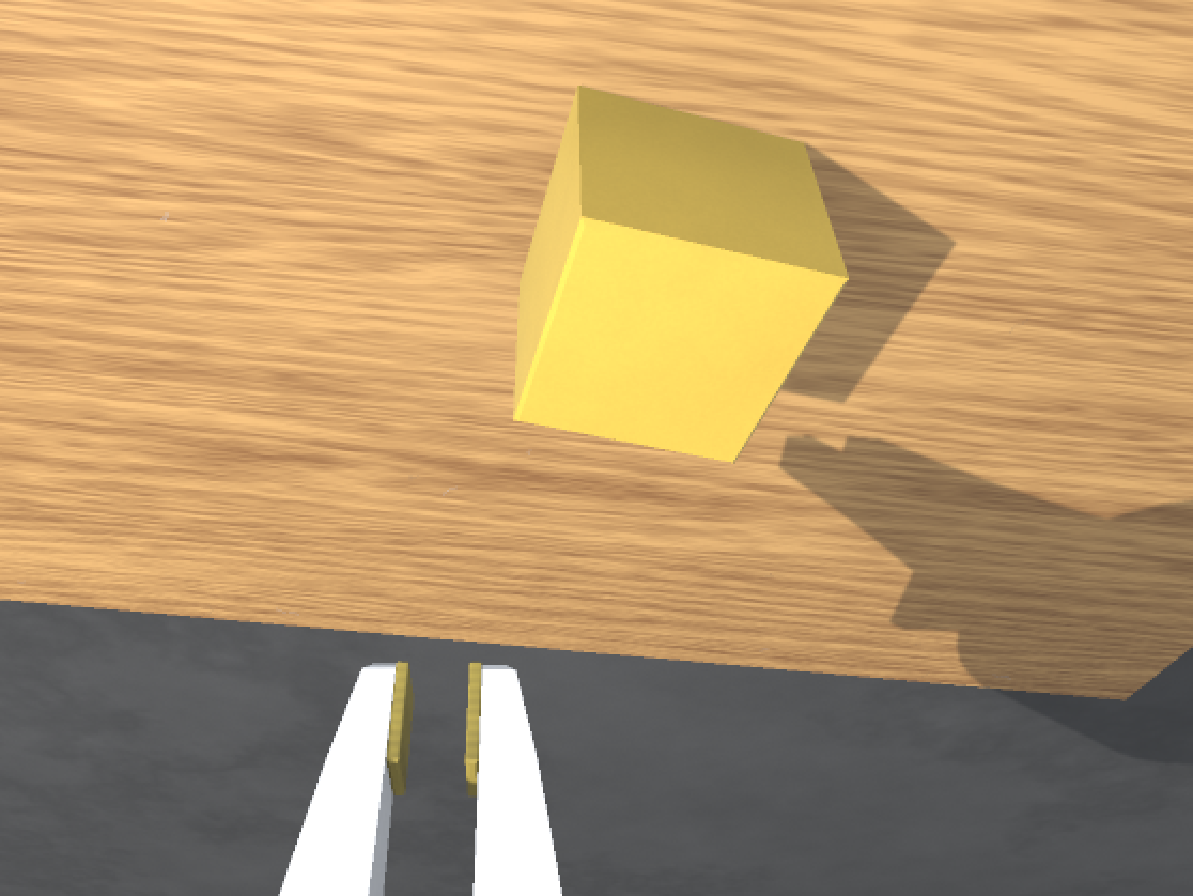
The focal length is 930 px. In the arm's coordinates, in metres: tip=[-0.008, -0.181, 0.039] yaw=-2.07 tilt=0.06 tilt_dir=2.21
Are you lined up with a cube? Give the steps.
Cube: pixel (670, 279)
Where the gripper would land: (482, 244)
Error right in the picture ≈ 0.034 m
Error up in the picture ≈ 0.024 m (as if seen from straight overhead; perspective puts the point's pixel below the landing spot)
Picture right, in the arm's axes = (cos(yaw), sin(yaw)) = (cos(-2.07), sin(-2.07)) = (-0.479, -0.878)
Picture up, in the arm's axes = (-sin(yaw), cos(yaw)) = (0.878, -0.479)
Move = error right · picture right + error up · picture up = 0.034 · (-0.479, -0.878) + 0.024 · (0.878, -0.479) = (0.005, -0.041) m
Goal = tip + move = (-0.008, -0.181) + (0.005, -0.041) = (-0.003, -0.222) m
Distance to move = √(0.005² + (-0.041)²) = 0.041 m
Lined up (within 0.02 m)? 0.041 ≥ 0.02, so no
